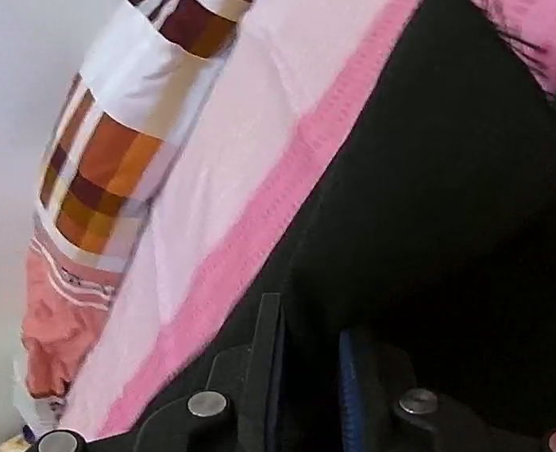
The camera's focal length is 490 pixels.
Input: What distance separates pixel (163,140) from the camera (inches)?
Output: 20.7in
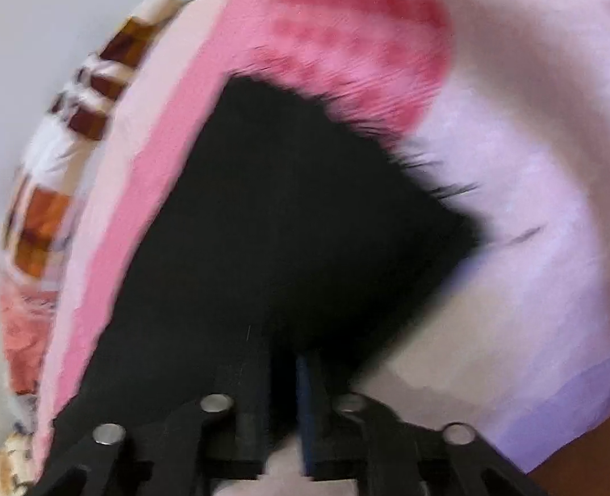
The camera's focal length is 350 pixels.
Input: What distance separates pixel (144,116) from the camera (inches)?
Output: 15.4in
